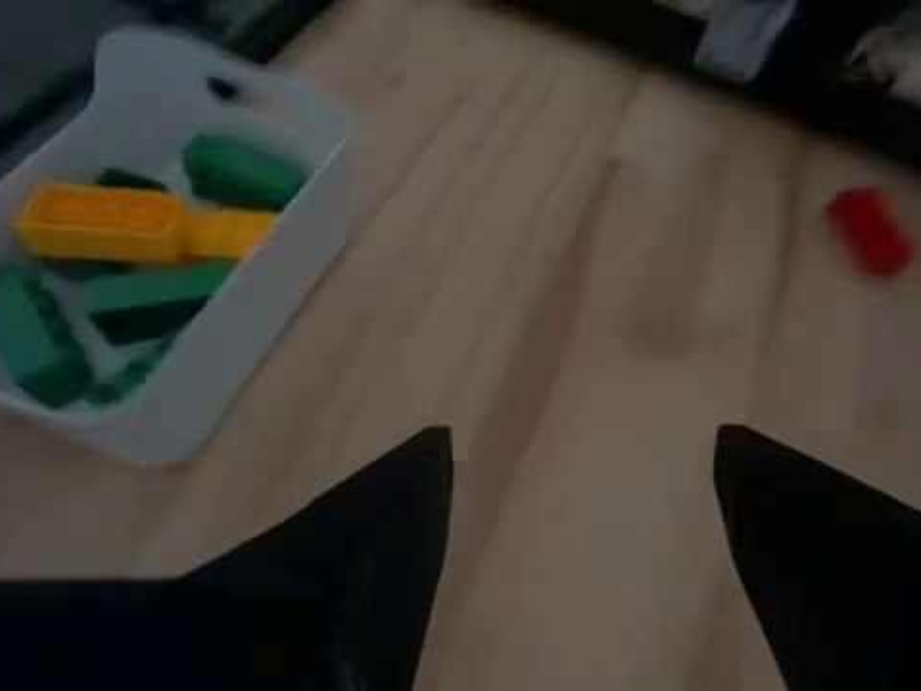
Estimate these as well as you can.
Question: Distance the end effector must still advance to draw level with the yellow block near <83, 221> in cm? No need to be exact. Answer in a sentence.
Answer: To be level with the yellow block near <83, 221>, the gripper must still advance 20 cm.

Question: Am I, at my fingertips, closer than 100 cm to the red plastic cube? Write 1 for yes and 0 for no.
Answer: 1

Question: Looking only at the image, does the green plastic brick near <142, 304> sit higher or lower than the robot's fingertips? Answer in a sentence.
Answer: In the image, the green plastic brick near <142, 304> appears higher than the robot's fingertips.

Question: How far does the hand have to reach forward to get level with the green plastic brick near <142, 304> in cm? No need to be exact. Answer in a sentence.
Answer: The axial distance from the jaws to the green plastic brick near <142, 304> is 18 cm.

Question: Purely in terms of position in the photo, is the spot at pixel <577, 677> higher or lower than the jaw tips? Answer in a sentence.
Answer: In the photo, the spot at pixel <577, 677> appears lower than the jaw tips.

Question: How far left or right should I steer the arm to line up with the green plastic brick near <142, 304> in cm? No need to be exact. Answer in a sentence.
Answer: The TCP must translate sideways to align with the green plastic brick near <142, 304>, by 19 cm to the left.

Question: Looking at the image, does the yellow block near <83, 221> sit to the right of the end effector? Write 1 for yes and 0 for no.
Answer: 0

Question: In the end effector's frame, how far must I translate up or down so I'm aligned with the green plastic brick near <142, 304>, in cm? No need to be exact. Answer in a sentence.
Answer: The gripper's vertical error to the green plastic brick near <142, 304>, expressed in its own frame, is 2 cm down.

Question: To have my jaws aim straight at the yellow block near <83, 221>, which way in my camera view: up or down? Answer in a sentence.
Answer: To line up on the yellow block near <83, 221>, the camera view shows the gripper should go up.

